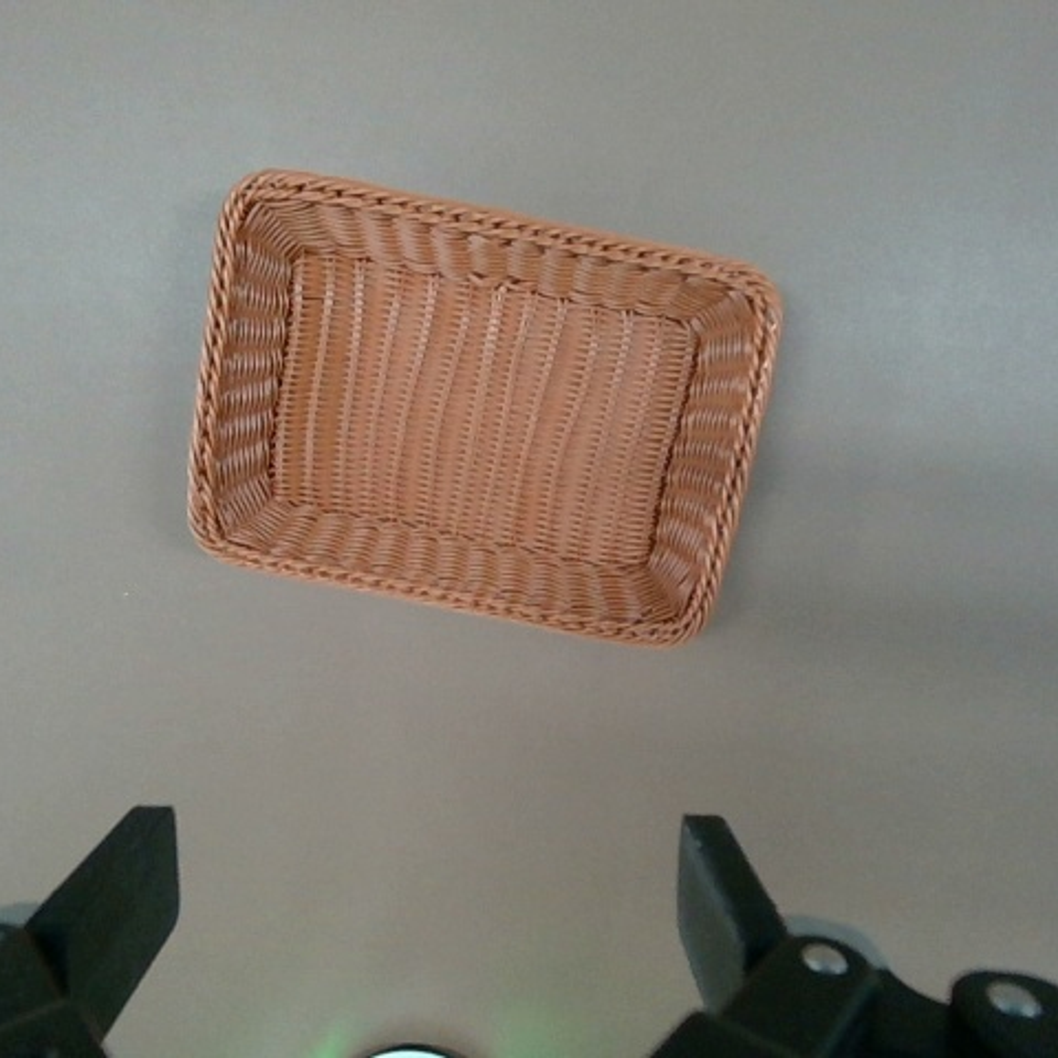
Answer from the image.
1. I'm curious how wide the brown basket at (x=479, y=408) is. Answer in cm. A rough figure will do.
24 cm
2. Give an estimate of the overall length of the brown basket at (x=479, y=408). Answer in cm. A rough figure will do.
34 cm or so.
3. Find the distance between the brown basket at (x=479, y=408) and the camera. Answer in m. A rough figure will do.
It's about 0.59 m away.
